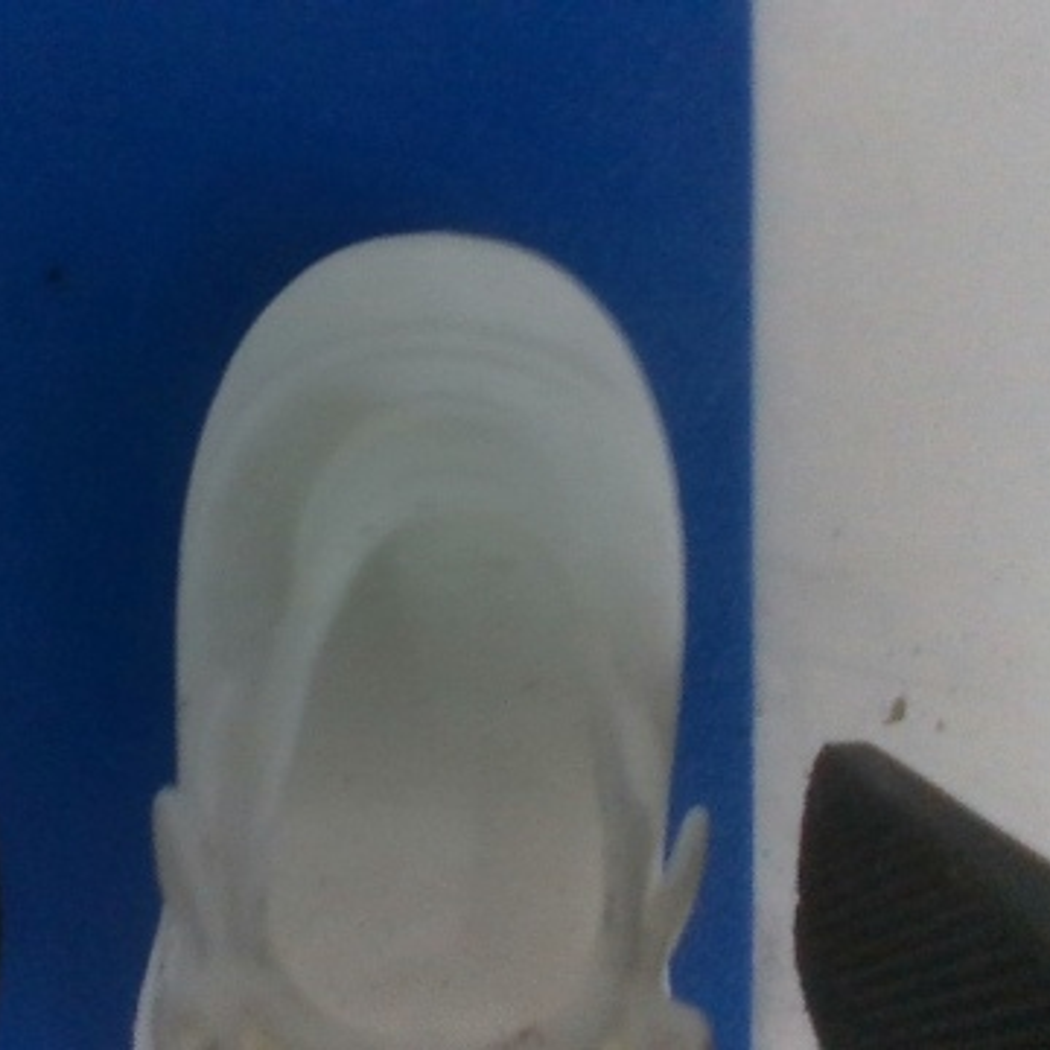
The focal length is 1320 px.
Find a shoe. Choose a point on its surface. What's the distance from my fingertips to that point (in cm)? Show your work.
Where the fingertips would meet: pixel (405, 848), depth ≈ 11.9 cm
Shoe: pixel (421, 672), depth ≈ 12.7 cm
Forward = object depth - fingertip depth = 12.7 - 11.9 = 0.8 cm
Right of the fingertips ≈ 0.2 cm
Down from the fingertips ≈ -1.5 cm
Total distance = sqrt(forward^2 + right^2 + down^2) = sqrt(0.8^2 + 0.2^2 + (-1.5)^2) = 1.7 cm
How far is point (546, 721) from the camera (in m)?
0.129
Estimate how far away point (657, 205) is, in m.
0.121
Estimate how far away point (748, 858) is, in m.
0.136
